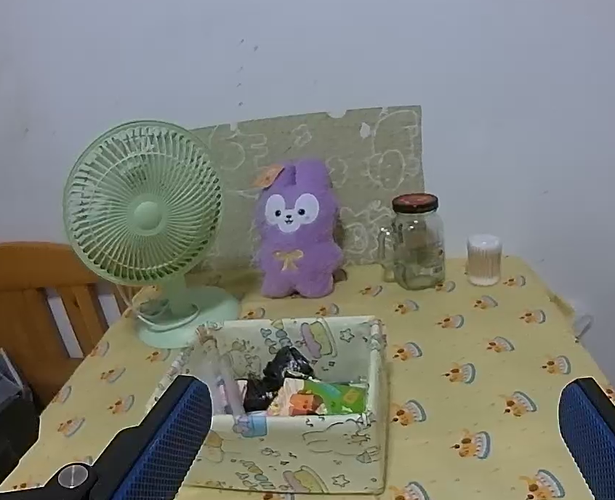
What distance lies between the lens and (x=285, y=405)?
1.170ft

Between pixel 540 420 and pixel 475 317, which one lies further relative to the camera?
pixel 475 317

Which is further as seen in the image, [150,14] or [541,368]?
[150,14]

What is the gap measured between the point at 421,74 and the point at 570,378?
1.705 ft

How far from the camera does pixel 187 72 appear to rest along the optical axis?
72.7 cm

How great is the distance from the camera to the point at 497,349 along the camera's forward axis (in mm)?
505

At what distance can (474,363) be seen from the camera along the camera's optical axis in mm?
491

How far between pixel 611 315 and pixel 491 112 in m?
0.51

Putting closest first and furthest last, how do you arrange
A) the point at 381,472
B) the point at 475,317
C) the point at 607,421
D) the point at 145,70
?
the point at 607,421, the point at 381,472, the point at 475,317, the point at 145,70

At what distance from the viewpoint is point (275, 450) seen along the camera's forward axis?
33.4 centimetres

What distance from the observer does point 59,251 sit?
2.796 feet

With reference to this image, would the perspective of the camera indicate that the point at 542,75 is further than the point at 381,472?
Yes

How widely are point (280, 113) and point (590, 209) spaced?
23.47 inches

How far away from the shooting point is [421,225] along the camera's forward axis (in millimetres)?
659

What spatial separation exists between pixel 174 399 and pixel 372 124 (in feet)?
2.25

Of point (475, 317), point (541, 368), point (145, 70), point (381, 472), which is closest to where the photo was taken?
point (381, 472)

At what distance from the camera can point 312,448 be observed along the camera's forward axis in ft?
1.07

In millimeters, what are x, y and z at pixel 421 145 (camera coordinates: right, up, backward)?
(189, 177, -725)

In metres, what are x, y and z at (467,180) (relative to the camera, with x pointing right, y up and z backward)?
(0.275, 0.122, -0.735)

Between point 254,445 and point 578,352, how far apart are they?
39.5 centimetres

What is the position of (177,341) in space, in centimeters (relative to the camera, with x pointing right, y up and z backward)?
(-19.5, -13.3, -63.4)

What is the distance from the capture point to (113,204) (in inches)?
20.32

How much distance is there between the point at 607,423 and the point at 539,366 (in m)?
0.44
